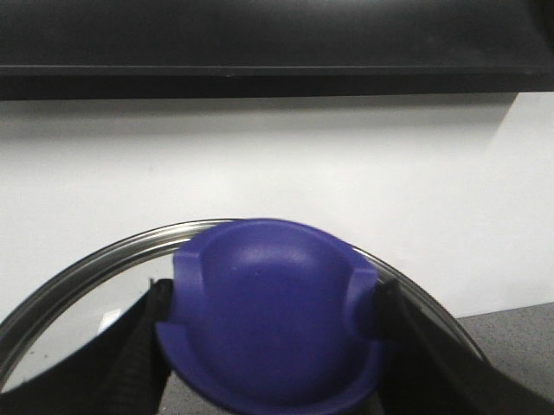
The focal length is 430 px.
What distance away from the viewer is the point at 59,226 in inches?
14.31

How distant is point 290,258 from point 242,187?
0.925ft

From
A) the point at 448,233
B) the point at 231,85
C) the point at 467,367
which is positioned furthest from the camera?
the point at 448,233

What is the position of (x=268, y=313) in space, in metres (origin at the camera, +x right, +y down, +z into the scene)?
(-0.002, 0.031, 0.109)

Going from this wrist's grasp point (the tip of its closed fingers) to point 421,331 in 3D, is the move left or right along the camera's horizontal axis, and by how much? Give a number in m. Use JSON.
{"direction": "right", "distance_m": 0.029}

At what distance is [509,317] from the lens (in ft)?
1.831

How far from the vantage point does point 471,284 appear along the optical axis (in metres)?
0.531

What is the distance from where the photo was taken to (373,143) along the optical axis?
42.0cm

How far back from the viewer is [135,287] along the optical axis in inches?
6.36

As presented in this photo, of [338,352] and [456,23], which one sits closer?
[338,352]

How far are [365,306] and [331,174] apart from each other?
0.322m

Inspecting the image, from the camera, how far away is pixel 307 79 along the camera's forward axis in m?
0.317

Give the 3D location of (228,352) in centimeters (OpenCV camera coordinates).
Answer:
(-1.1, 3.7, 9.9)

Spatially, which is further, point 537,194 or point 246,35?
point 537,194

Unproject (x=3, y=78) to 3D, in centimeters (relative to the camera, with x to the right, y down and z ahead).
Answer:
(-16.9, -7.0, 26.7)

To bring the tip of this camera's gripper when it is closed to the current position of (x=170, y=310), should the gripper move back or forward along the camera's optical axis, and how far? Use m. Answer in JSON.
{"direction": "back", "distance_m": 0.024}

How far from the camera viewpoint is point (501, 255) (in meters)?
0.523

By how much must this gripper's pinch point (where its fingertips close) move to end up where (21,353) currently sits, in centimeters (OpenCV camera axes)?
(-8.2, 2.0, 2.3)

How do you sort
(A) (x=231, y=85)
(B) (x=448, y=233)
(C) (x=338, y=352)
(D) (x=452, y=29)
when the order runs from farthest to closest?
(B) (x=448, y=233)
(D) (x=452, y=29)
(A) (x=231, y=85)
(C) (x=338, y=352)

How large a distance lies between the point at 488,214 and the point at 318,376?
0.458m

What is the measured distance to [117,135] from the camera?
13.83 inches

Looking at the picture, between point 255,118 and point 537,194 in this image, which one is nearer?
point 255,118

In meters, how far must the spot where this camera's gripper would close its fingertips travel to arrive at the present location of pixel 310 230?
0.025

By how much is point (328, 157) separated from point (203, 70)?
16.4cm

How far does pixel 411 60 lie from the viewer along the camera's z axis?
33.9 centimetres

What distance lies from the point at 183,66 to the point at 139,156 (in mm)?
104

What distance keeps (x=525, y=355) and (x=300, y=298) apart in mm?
505
